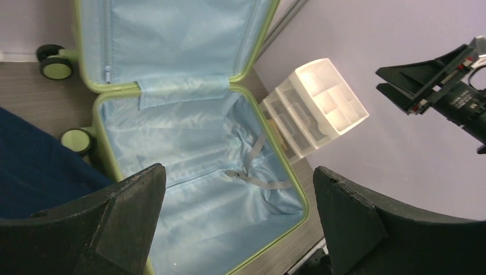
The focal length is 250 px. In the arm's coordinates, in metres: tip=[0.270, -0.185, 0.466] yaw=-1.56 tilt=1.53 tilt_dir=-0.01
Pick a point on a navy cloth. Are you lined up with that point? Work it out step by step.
Navy cloth: at (47, 177)
Going straight down, the gripper lands at: (113, 273)
Error right in the picture ≈ -0.143 m
Error up in the picture ≈ 0.104 m
Picture right, in the arm's axes = (cos(yaw), sin(yaw)) = (cos(-1.56), sin(-1.56)) = (0.011, -1.000)
Picture up, in the arm's axes = (-sin(yaw), cos(yaw)) = (1.000, 0.011)
Move = error right × picture right + error up × picture up = -0.143 × (0.011, -1.000) + 0.104 × (1.000, 0.011) = (0.102, 0.144) m
Target = tip + move = (0.270, -0.185) + (0.102, 0.144) = (0.372, -0.041) m
Length of the move = √(0.102² + 0.144²) = 0.176 m
Lined up (within 0.02 m)? 0.176 ≥ 0.02, so no
